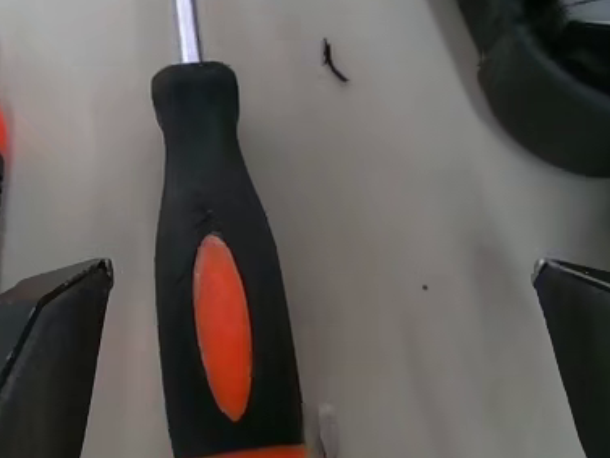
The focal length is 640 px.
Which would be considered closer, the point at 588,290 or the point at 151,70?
the point at 588,290

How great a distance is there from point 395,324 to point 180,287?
0.142 feet

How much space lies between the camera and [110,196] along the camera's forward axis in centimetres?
13.4

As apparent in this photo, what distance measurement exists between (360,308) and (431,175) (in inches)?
1.32

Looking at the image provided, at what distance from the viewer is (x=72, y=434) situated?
0.262ft

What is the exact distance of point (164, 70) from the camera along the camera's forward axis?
138mm

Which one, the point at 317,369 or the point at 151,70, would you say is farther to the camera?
the point at 151,70

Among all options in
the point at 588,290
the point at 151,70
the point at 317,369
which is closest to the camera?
the point at 588,290

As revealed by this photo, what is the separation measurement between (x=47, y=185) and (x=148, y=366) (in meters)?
0.045

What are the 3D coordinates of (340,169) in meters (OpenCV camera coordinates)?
(0.007, -0.013, 0.139)

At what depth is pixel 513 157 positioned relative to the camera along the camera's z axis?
0.142 metres

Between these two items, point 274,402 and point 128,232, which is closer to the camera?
point 274,402

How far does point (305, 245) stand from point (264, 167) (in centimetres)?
2.0

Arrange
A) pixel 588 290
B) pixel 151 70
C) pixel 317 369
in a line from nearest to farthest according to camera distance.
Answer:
pixel 588 290
pixel 317 369
pixel 151 70

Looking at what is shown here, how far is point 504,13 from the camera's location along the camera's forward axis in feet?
0.426

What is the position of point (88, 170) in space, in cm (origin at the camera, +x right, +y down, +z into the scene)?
(-4.6, -1.2, 13.6)

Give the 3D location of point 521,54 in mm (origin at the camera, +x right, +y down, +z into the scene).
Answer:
(42, -34, 127)

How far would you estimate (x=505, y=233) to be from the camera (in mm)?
135

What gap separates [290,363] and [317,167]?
4.6 centimetres

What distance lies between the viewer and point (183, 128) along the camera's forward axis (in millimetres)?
129

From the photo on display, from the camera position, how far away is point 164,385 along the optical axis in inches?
4.29

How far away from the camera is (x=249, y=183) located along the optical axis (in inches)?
4.96
